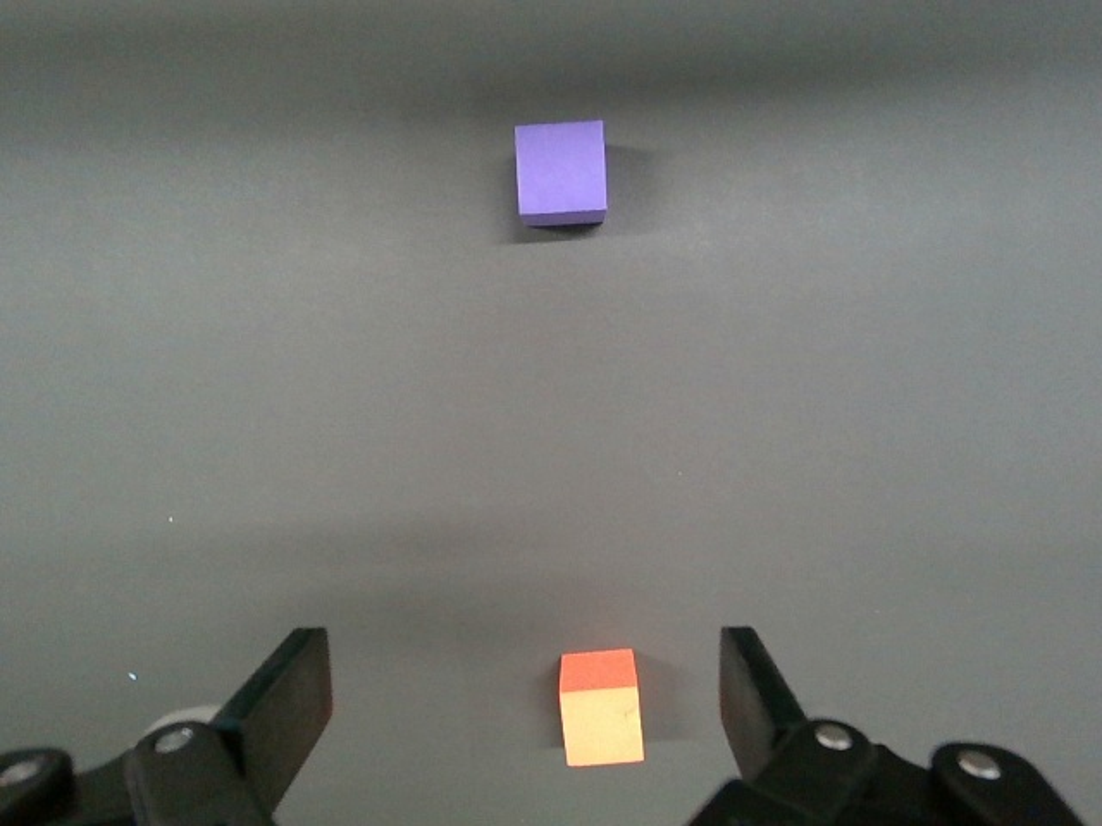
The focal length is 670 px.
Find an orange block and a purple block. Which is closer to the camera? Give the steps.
Orange block: at (598, 684), depth: about 52.0 cm
Purple block: at (560, 155), depth: about 45.3 cm
Comparison: 45.3 < 52.0
Answer: purple block
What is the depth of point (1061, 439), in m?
0.524
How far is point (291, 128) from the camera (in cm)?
51.6
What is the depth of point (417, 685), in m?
0.577
